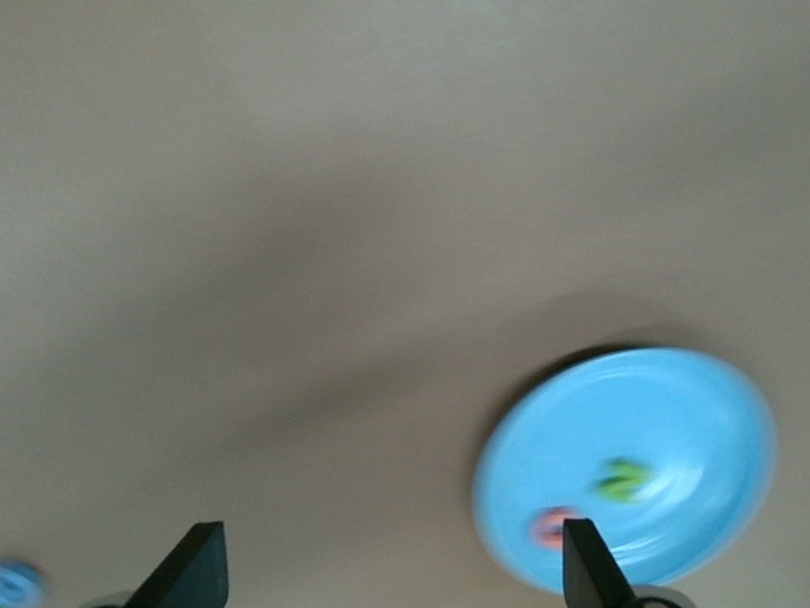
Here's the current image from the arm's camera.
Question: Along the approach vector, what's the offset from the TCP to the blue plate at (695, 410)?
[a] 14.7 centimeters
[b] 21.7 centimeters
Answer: b

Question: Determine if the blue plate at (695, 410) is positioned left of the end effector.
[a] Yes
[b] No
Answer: b

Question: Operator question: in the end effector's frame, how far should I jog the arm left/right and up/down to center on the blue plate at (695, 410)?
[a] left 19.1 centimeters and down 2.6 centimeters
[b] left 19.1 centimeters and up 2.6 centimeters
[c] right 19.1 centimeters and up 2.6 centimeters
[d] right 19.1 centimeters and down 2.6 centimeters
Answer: d

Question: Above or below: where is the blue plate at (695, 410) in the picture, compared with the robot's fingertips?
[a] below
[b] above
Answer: b

